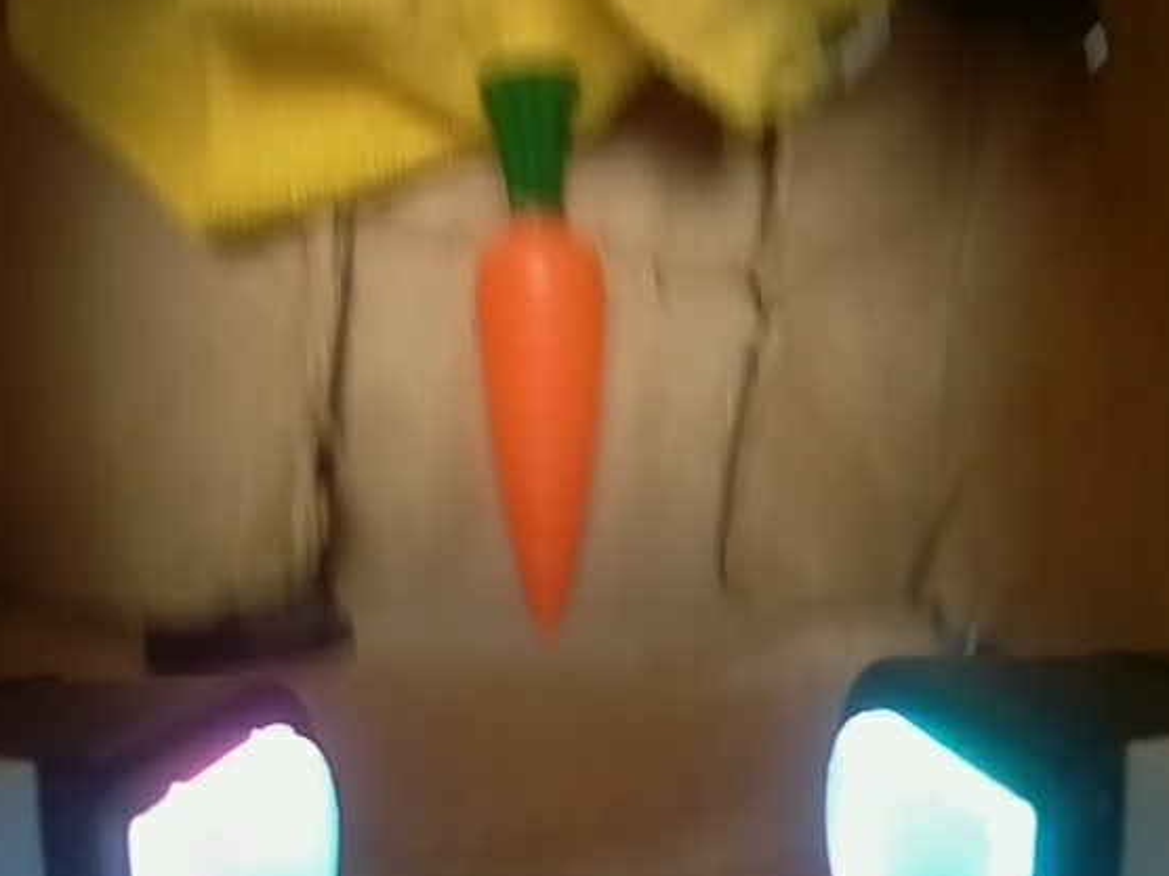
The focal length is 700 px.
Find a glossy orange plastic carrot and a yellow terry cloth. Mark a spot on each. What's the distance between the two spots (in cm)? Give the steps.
Glossy orange plastic carrot: pixel (541, 398), depth ≈ 15.6 cm
Yellow terry cloth: pixel (280, 114), depth ≈ 14.8 cm
Gap across the image ≈ 8.4 cm
Depth gap = 15.6 - 14.8 = 0.8 cm
Straight-line distance = √(gap across the image² + depth gap²) = √(8.4² + 0.8²) = 8.4 cm
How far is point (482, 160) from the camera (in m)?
0.16
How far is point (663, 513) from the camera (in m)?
0.17
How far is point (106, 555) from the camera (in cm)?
16.3
